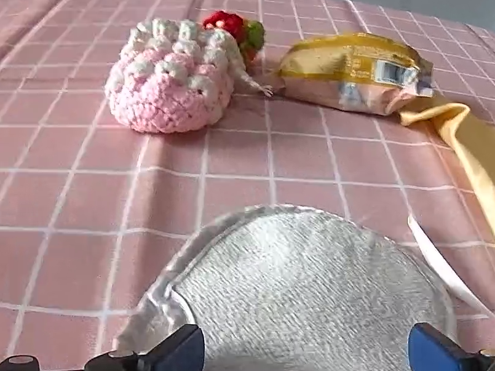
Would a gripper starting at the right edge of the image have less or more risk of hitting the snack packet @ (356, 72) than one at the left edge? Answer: more
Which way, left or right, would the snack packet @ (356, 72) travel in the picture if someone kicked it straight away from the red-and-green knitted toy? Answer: right
